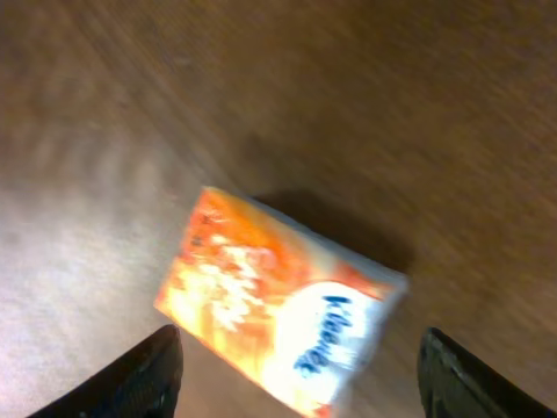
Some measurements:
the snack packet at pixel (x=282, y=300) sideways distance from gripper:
left 0.5 cm
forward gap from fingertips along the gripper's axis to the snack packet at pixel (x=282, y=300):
2.3 cm
